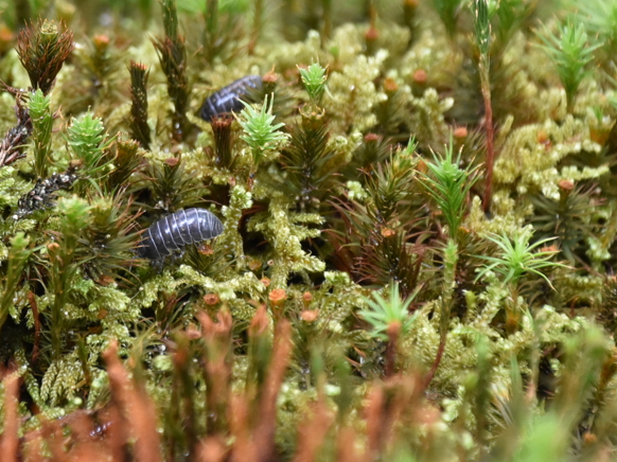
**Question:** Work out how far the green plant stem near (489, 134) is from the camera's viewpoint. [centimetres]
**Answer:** 11.4 centimetres

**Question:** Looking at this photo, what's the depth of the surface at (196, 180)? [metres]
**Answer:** 0.109 metres

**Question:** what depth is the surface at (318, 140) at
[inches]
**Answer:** 4.3 inches

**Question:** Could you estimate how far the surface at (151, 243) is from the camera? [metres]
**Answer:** 0.105 metres

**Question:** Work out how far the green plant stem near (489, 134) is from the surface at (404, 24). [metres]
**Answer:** 0.024 metres

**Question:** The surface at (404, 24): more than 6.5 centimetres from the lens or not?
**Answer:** yes

